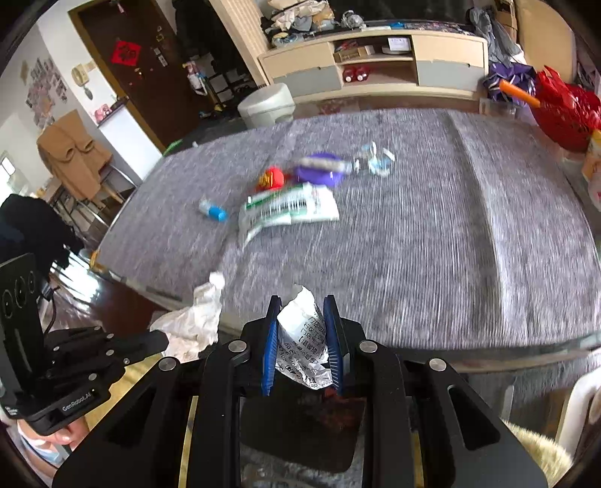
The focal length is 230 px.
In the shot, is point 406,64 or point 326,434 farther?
point 406,64

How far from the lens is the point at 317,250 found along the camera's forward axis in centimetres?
24.2

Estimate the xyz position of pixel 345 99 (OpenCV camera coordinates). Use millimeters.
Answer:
(300, -968, 1277)

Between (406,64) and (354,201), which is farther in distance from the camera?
(406,64)

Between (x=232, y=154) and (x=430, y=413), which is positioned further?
(x=232, y=154)

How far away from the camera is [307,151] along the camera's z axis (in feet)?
1.156

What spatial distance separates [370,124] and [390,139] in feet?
0.206

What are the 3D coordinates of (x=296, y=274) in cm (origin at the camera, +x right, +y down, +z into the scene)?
(-0.4, 2.8, 23.3)

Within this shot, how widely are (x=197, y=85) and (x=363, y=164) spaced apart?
224.4 centimetres

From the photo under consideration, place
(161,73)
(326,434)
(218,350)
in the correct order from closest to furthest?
(218,350), (326,434), (161,73)

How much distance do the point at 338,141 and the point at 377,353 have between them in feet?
1.122

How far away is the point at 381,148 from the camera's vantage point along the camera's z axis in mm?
302

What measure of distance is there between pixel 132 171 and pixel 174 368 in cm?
191.9

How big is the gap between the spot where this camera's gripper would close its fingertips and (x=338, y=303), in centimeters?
8.1

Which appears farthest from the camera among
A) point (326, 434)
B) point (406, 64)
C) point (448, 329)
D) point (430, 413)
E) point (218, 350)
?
point (406, 64)

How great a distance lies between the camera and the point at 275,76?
1.255m

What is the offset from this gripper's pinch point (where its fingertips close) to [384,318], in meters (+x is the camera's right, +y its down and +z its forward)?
(0.071, 0.024, 0.051)

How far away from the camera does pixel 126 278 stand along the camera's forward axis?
13.51 inches

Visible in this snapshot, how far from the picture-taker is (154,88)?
1.474m

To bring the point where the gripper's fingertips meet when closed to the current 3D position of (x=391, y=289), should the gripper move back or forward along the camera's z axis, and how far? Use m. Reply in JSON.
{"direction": "forward", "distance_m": 0.063}

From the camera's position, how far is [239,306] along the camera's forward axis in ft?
0.767

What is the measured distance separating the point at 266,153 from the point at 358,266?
0.922 ft

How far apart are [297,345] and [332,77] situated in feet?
5.207

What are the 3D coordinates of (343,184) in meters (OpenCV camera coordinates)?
(0.055, -0.080, 0.285)

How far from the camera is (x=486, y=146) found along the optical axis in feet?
0.789

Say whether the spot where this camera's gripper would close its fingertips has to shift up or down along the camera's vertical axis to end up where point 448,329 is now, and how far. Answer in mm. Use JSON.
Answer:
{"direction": "down", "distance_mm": 32}

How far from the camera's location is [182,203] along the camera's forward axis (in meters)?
0.401
